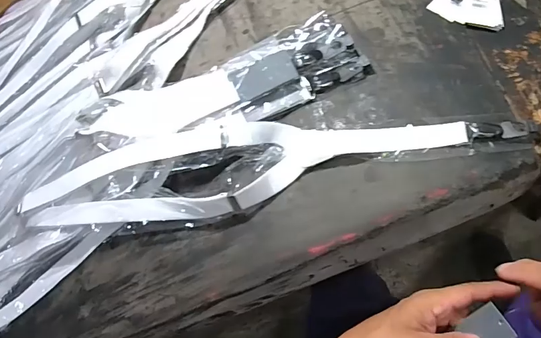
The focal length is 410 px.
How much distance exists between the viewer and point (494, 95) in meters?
0.42

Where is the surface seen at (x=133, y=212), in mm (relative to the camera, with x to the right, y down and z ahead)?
(-166, 48, 473)

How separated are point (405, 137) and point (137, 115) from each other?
0.33m

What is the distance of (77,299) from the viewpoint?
1.605ft

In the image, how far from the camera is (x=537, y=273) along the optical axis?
23.9 centimetres

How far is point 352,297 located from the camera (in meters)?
1.11

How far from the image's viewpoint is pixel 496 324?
0.928ft

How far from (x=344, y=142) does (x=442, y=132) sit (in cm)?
10.7

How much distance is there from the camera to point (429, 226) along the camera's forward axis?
0.42 meters

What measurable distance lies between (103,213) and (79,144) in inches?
4.03

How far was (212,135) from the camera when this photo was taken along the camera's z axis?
1.528ft

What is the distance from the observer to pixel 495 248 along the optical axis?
3.516 feet

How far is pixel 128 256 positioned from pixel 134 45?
30.2cm

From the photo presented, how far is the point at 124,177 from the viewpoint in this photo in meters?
0.48

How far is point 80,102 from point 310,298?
802mm

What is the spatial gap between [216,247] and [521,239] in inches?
39.02

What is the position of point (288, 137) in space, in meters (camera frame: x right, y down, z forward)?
(0.020, -0.036, 0.464)

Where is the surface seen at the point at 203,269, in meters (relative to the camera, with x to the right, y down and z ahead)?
(-0.078, 0.112, 0.453)
